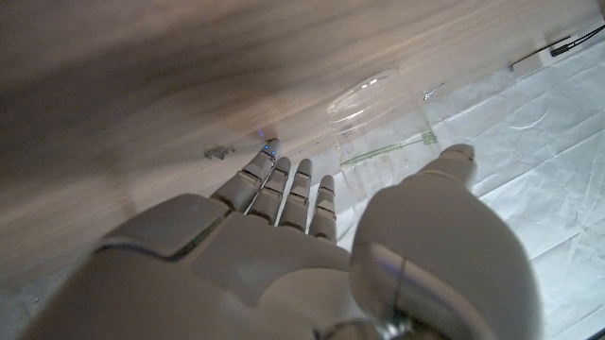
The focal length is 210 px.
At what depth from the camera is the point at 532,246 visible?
2.149 feet

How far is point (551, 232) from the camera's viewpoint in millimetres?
660

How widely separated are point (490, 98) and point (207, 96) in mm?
871

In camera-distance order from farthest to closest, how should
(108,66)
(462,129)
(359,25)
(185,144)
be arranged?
(462,129) > (185,144) > (359,25) > (108,66)

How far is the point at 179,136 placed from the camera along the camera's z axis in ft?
0.32

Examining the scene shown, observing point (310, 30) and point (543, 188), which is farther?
point (543, 188)

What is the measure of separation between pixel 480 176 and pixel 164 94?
82.6 centimetres

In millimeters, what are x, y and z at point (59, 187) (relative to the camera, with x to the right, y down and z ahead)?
(-111, 4, 95)

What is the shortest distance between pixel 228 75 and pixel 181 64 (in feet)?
0.05

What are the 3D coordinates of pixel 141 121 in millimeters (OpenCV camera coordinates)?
(-58, -18, 74)

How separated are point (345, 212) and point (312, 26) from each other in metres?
0.59

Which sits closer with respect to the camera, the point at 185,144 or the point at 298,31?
the point at 298,31

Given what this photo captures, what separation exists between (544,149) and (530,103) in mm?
142

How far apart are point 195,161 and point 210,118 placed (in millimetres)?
65

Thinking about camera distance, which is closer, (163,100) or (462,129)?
(163,100)

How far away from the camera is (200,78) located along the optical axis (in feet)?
0.22

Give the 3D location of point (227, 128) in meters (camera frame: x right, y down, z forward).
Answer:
(-0.043, -0.024, 0.114)

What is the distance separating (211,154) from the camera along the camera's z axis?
0.479 feet

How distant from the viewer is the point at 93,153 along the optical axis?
0.262 ft

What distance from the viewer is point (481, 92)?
0.66 m

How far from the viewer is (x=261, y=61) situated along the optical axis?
7.1 cm

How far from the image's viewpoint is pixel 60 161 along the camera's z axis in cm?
7.6

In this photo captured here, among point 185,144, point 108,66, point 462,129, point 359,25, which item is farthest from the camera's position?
point 462,129
